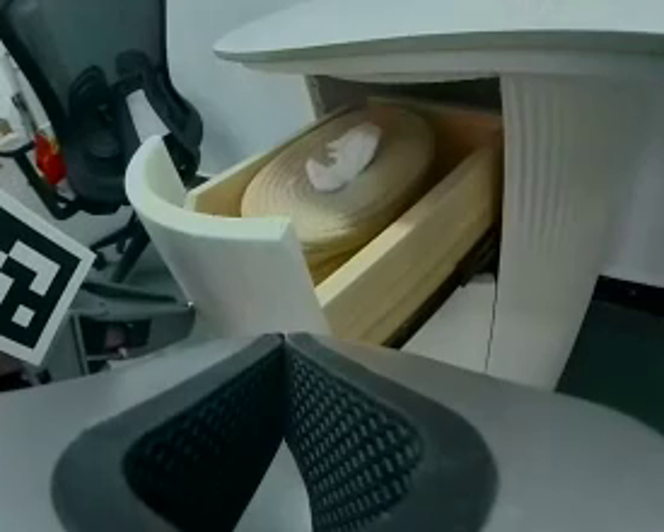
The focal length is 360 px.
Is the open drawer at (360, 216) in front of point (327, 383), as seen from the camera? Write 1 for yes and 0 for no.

0

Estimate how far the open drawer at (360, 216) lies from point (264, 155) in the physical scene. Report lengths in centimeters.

About 14.5 centimeters.

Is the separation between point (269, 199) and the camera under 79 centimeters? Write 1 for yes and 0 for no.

1

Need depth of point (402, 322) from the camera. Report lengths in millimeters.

About 295 millimeters.

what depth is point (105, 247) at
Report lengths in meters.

About 1.340 meters.

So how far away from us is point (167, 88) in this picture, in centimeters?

About 93.5 centimeters.

